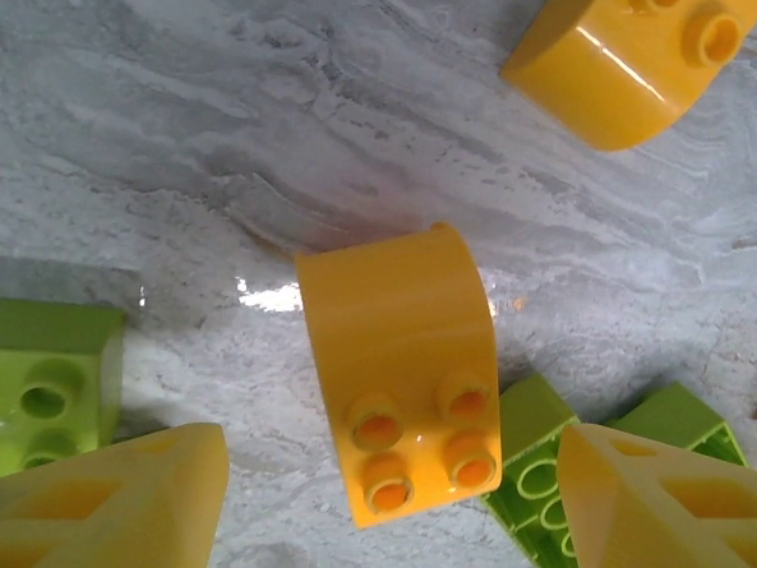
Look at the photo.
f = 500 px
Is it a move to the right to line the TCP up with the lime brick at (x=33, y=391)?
no
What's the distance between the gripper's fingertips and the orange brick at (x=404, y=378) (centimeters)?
1.8
